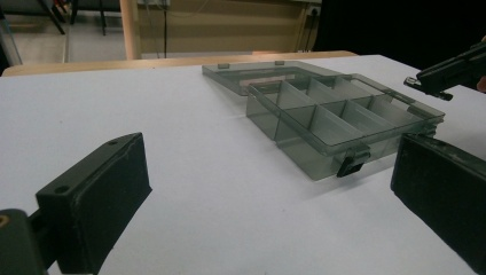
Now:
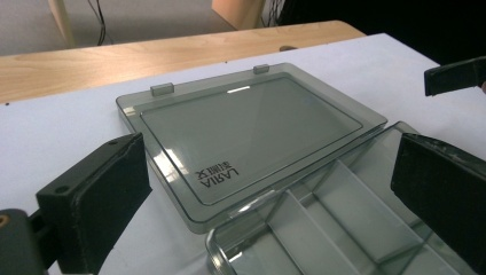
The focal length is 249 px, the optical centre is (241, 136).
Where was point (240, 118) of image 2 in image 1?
[265, 79]
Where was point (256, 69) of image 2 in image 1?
[276, 62]
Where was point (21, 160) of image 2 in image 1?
[164, 81]
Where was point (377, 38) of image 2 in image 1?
[372, 57]
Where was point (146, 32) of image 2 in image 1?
hidden
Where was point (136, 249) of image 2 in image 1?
[215, 106]
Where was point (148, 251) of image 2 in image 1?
[220, 108]
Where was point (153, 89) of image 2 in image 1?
[218, 64]
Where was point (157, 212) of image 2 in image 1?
[223, 100]
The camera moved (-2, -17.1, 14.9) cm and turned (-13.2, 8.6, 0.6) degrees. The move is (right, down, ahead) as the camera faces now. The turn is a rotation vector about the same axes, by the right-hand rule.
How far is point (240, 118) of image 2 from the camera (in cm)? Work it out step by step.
Same point in image 1: (265, 79)
Lens distortion: small
Corrected for the turn = (265, 79) rotated by (13.2, -8.6, -0.6) degrees = (227, 14)
Parallax in y = 14 - 118 = -104 px
Pixels from centre = 14 - 136 = -122 px
Depth = (focal length * move down - pixels from centre * move ahead) / parallax = (249 * (-17.1) - (-122) * 14.9) / (-104) = (-4257.9 - (-1817.8)) / (-104) = -2440.1 / (-104) = 23.5 cm
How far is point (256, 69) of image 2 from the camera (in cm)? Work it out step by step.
Same point in image 1: (276, 62)
Lens distortion: small
Corrected for the turn = (276, 62) rotated by (13.2, -8.6, -0.6) degrees = (239, -5)
Parallax in y = -5 - 69 = -74 px
Pixels from centre = -5 - 136 = -141 px
Depth = (focal length * move down - pixels from centre * move ahead) / parallax = (249 * (-17.1) - (-141) * 14.9) / (-74) = (-4257.9 - (-2100.9)) / (-74) = -2157 / (-74) = 29.1 cm
